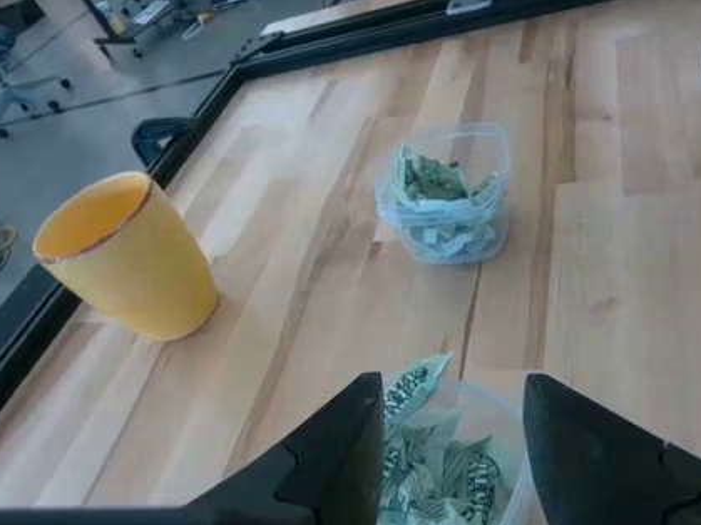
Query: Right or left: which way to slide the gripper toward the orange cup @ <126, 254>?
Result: Left.
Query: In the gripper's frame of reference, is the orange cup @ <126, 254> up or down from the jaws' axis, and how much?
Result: Down by 3.0 cm.
